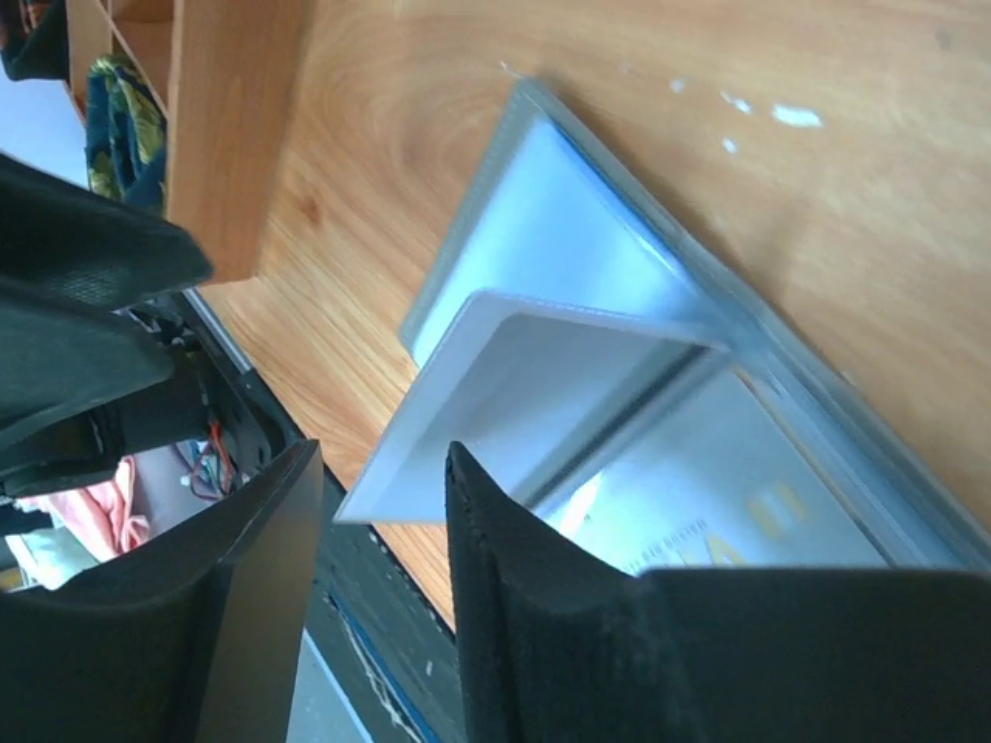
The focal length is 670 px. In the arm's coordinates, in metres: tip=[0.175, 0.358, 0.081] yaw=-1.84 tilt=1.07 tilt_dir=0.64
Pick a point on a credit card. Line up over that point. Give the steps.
Credit card: at (513, 389)
Spot straight below the gripper: (399, 449)
Offset right in the image ≈ 0.019 m
Offset up in the image ≈ 0.017 m
Image right, in the arm's axes = (cos(yaw), sin(yaw)) = (cos(-1.84), sin(-1.84)) = (-0.266, -0.964)
Image up, in the arm's axes = (-sin(yaw), cos(yaw)) = (0.964, -0.266)
Move = offset right × image right + offset up × image up = 0.019 × (-0.266, -0.964) + 0.017 × (0.964, -0.266) = (0.011, -0.023) m
Goal = tip + move = (0.175, 0.358) + (0.011, -0.023) = (0.186, 0.335) m
Length of the move = √(0.011² + (-0.023)²) = 0.025 m
Lined up before moving (within 0.02 m)? 0.025 ≥ 0.02, so no
